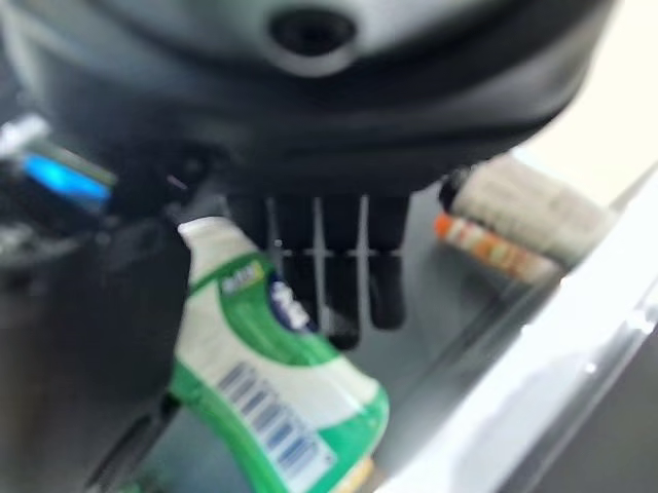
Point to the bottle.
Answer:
(276, 390)

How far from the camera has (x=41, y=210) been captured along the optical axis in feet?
0.21

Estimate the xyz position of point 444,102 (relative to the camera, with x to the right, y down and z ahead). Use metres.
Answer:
(0.020, -0.026, 0.053)

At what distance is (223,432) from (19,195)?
0.245 feet

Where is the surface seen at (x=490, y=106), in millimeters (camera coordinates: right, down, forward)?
(29, -27, 55)

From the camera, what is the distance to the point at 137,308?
78 mm

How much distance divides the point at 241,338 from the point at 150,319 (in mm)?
26

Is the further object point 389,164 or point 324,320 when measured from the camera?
point 324,320

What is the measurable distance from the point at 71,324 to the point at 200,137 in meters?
0.05

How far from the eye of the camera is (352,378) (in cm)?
9.6

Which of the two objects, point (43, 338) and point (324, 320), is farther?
point (324, 320)

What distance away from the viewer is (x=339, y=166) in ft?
0.24

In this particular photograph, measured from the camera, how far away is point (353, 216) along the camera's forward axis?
120mm

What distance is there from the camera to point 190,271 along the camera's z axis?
8.9 cm

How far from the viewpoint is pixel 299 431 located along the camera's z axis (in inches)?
3.35

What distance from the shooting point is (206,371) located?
0.09 meters

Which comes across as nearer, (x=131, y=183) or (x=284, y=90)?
(x=284, y=90)
